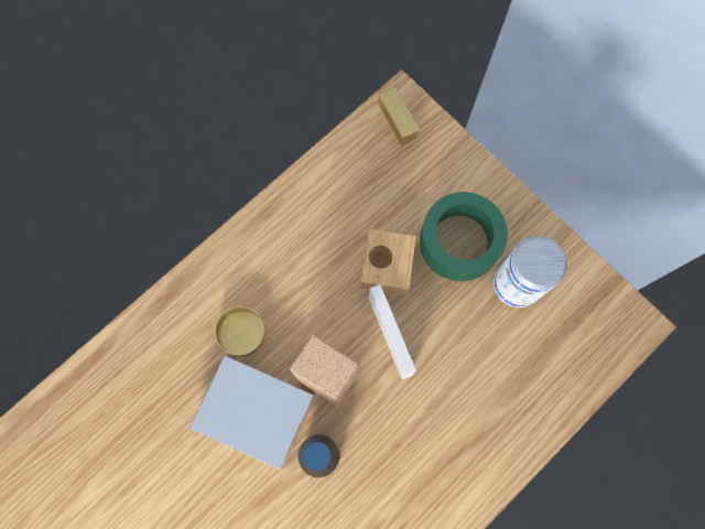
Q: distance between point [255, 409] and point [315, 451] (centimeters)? 12 centimeters
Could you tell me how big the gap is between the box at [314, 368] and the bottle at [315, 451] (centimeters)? 4 centimeters
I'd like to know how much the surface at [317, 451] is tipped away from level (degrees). 0°
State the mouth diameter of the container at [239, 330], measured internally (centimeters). 6 centimeters
